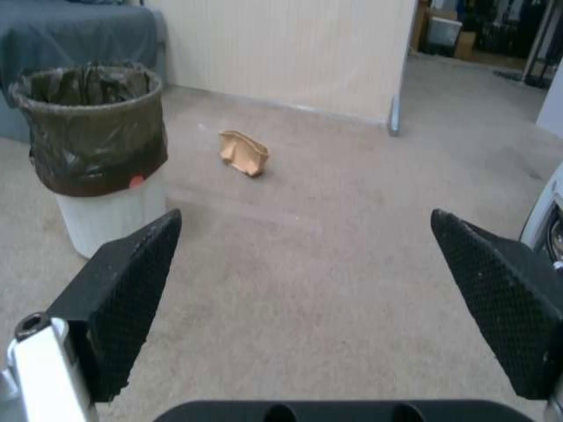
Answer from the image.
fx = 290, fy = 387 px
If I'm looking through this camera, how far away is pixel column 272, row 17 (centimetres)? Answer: 140.8 centimetres
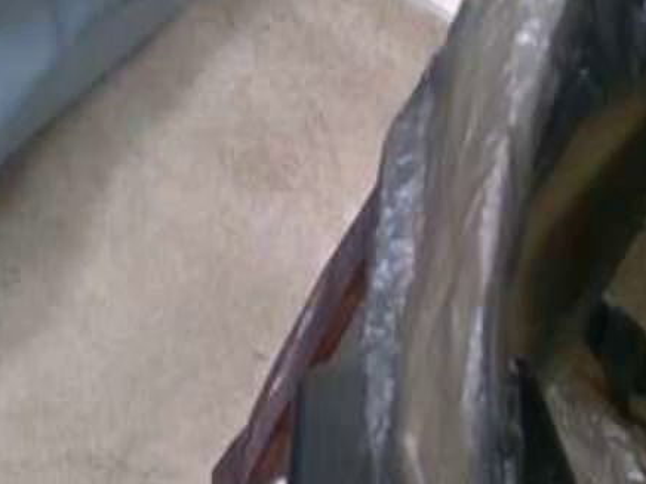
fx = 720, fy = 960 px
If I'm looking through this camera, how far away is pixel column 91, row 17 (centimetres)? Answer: 52.6 centimetres
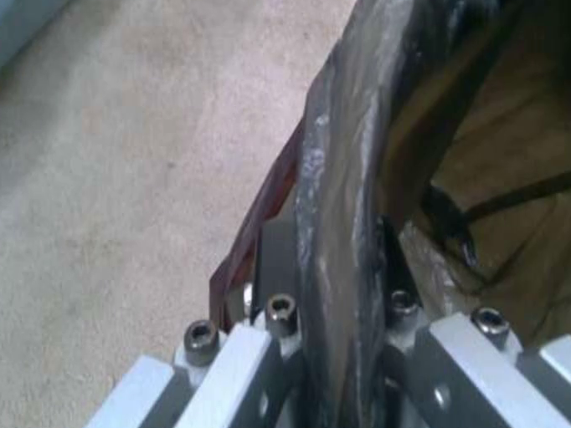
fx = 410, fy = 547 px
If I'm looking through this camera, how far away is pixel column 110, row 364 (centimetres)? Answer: 40.0 centimetres
